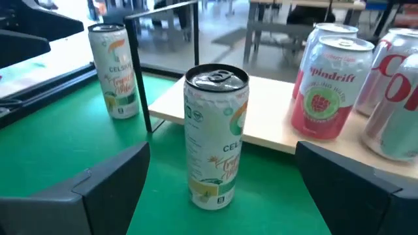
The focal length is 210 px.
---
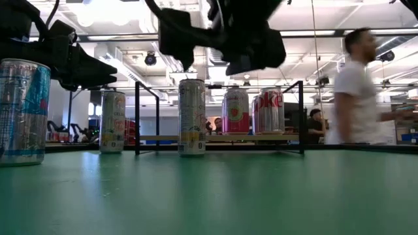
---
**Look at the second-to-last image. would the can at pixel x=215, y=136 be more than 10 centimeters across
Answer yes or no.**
no

